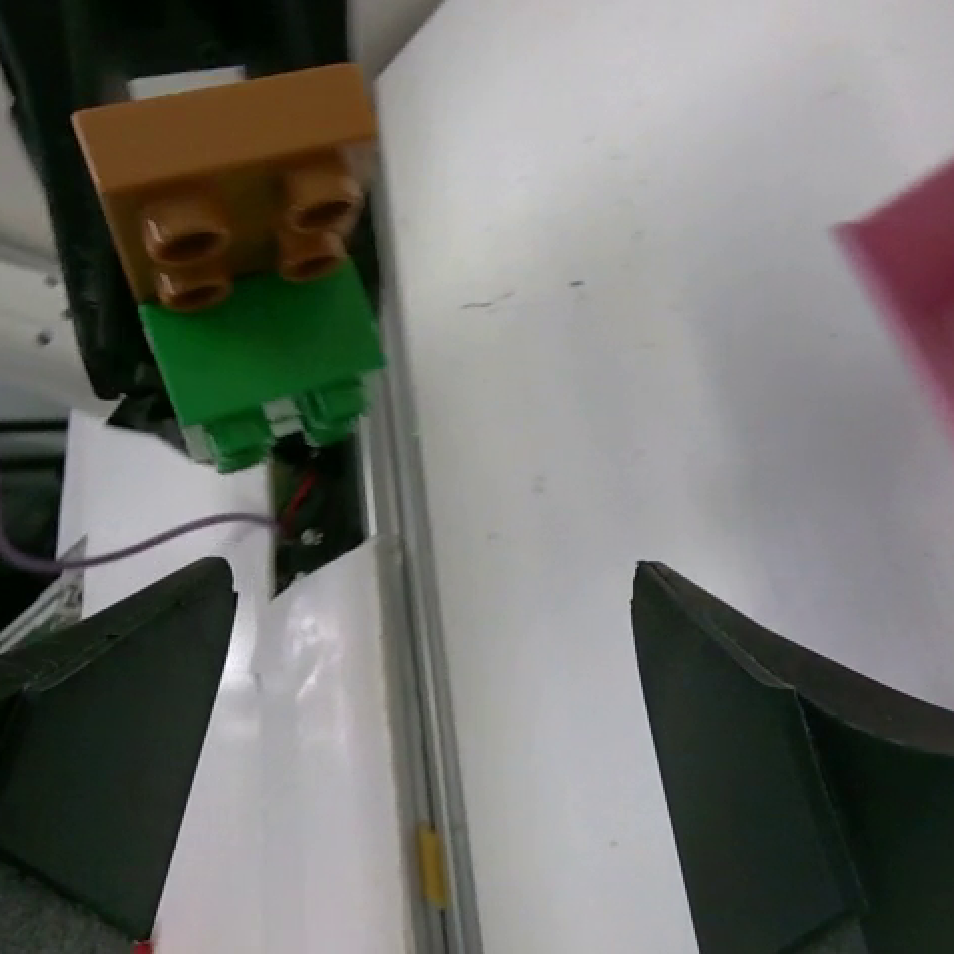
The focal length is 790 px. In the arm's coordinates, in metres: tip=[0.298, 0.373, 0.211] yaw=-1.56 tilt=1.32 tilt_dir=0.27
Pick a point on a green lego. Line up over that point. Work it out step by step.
Green lego: at (271, 361)
Going straight down, the gripper lands at: (832, 660)
Error right in the picture ≈ 0.022 m, after correcting for the viewing angle (in raw pixels, the point is left of the landing spot)
Error up in the picture ≈ 0.019 m
Picture right, in the arm's axes = (cos(yaw), sin(yaw)) = (cos(-1.56), sin(-1.56)) = (0.011, -1.000)
Picture up, in the arm's axes = (-sin(yaw), cos(yaw)) = (1.000, 0.011)
Move = error right × picture right + error up × picture up = 0.022 × (0.011, -1.000) + 0.019 × (1.000, 0.011) = (0.019, -0.022) m
New position = tip + move = (0.298, 0.373) + (0.019, -0.022) = (0.317, 0.351) m
Length of the move = √(0.019² + (-0.022)²) = 0.029 m
Already lined up (within 0.02 m)? 0.029 ≥ 0.02, so no
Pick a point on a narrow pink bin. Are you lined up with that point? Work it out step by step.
Narrow pink bin: at (938, 259)
Going straight down, the gripper lands at: (832, 660)
Error right in the picture ≈ 0.066 m
Error up in the picture ≈ 0.115 m
Picture right, in the arm's axes = (cos(yaw), sin(yaw)) = (cos(-1.56), sin(-1.56)) = (0.011, -1.000)
Picture up, in the arm's axes = (-sin(yaw), cos(yaw)) = (1.000, 0.011)
Move = error right × picture right + error up × picture up = 0.066 × (0.011, -1.000) + 0.115 × (1.000, 0.011) = (0.116, -0.065) m
New position = tip + move = (0.298, 0.373) + (0.116, -0.065) = (0.414, 0.308) m
Length of the move = √(0.116² + (-0.065)²) = 0.133 m
Lined up (within 0.02 m)? 0.133 ≥ 0.02, so no
